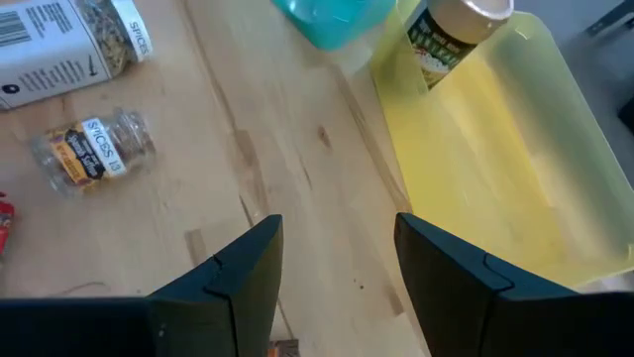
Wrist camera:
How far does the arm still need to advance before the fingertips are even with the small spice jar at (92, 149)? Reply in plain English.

The small spice jar at (92, 149): 0.077m.

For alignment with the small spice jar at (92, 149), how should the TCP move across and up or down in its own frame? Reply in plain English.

Approximately 0.136m left and 0.007m up.

